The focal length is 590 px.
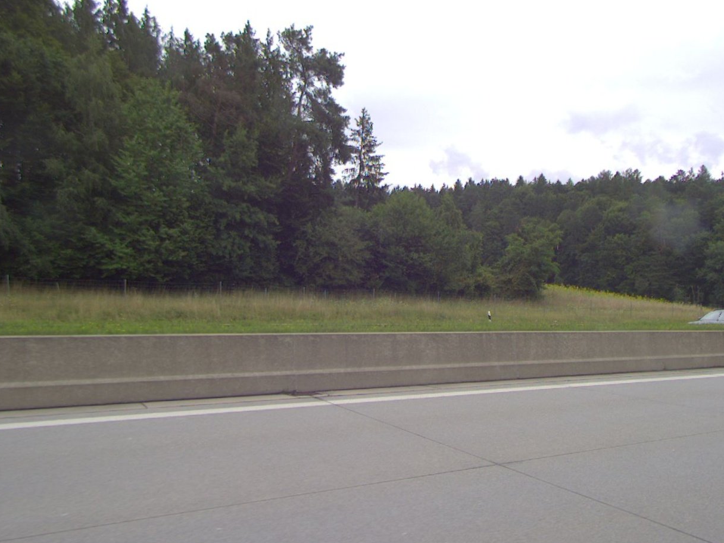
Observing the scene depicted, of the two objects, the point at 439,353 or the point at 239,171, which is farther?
the point at 239,171

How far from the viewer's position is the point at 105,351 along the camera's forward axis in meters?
8.63

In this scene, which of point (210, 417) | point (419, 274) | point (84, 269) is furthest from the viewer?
point (419, 274)

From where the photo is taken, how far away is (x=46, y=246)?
120 ft

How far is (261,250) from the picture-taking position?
143 ft

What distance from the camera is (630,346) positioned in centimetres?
1433

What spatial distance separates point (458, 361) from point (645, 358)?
5.83 metres

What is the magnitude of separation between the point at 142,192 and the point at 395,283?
22.6m

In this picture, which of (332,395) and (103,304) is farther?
(103,304)

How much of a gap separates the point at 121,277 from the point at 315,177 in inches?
694

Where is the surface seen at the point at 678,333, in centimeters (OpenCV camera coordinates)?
(840, 159, 1536)

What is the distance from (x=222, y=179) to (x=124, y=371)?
109 feet

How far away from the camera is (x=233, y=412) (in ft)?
25.7

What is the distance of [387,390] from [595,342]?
257 inches

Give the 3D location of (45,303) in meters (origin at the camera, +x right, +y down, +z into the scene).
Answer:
(-8.22, 0.81, 15.34)

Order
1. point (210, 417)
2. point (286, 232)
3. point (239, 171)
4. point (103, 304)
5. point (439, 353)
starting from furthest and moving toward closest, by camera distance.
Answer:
point (286, 232) > point (239, 171) > point (103, 304) > point (439, 353) > point (210, 417)

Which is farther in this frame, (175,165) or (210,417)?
(175,165)

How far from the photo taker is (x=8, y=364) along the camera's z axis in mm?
7991

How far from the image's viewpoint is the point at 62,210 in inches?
1421

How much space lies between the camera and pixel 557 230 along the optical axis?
2215 inches

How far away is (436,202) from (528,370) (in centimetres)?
4027

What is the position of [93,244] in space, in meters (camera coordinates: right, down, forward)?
(-16.66, -1.58, 36.81)

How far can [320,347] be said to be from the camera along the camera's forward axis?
10.3 meters
